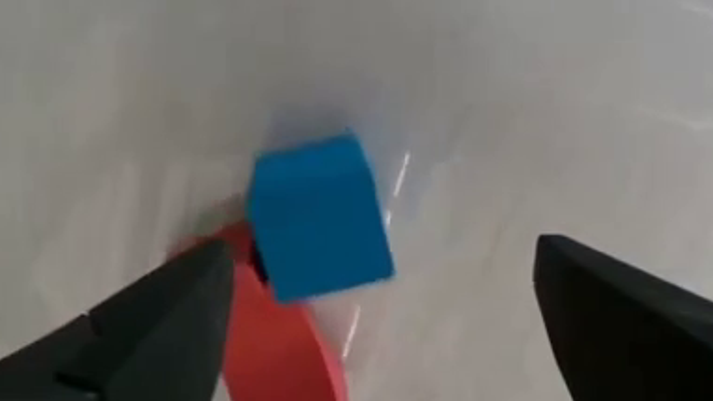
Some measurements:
How far from the matte blue cube at x=320, y=215 is the red block at x=284, y=383? I need it in mm.
51 millimeters

What is the distance between the camera and the red block? I need it in mm.
158 millimeters

Check whether the width of the matte blue cube is under 64 millimeters. Write 1 for yes and 0 for no.
1

